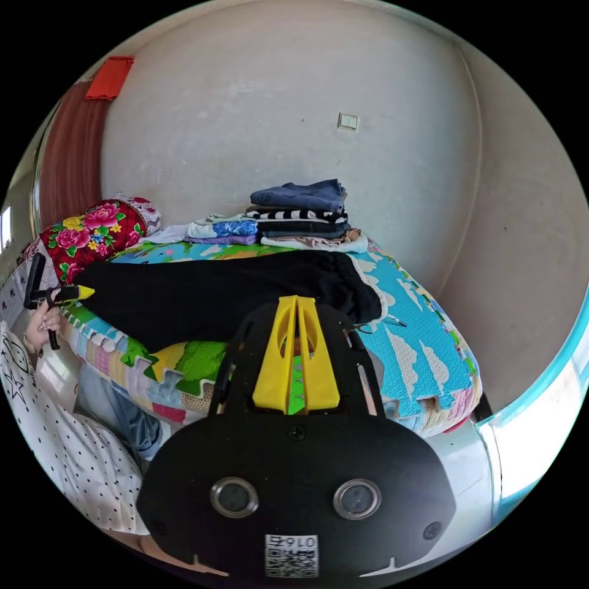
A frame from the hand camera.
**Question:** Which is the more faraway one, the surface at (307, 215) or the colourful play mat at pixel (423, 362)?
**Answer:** That would be the surface at (307, 215).

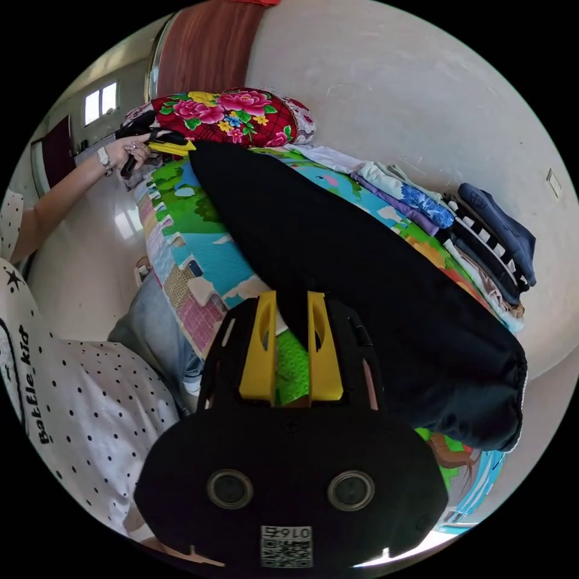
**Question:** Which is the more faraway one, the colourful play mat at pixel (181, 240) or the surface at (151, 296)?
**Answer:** That would be the surface at (151, 296).

